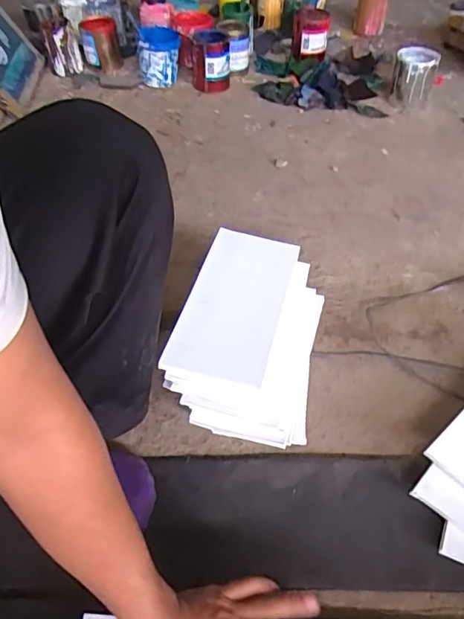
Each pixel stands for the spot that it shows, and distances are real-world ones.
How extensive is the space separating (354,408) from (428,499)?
0.570ft

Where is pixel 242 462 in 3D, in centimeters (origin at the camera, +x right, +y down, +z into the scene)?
(1.5, 21.5, 69.8)

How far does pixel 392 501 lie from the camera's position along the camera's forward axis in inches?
25.29

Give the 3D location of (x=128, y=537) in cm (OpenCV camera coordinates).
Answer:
(-9.5, 20.9, 45.5)

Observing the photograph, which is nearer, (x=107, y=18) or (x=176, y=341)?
(x=176, y=341)

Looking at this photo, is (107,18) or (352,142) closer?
(352,142)

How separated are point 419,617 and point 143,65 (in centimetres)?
135.2

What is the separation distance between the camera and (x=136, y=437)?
0.742m

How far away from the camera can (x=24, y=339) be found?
1.165ft

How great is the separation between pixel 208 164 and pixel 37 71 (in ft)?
2.129

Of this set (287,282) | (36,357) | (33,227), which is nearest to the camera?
(36,357)

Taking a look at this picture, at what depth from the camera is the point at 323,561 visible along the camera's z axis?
2.019 feet

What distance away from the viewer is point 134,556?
460 mm

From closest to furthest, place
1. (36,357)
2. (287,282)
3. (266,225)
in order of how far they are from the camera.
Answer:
(36,357) → (287,282) → (266,225)

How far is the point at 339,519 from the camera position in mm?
642

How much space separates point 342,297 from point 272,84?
743 millimetres

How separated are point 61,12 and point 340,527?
1569 millimetres

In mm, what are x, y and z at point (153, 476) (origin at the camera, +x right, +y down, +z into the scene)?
(-107, 228, 677)

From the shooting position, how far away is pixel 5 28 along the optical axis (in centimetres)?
132.8

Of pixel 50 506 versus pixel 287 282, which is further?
pixel 287 282

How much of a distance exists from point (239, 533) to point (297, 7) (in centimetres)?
138.4

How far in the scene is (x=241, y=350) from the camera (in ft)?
2.262

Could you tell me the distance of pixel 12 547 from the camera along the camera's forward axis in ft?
2.085
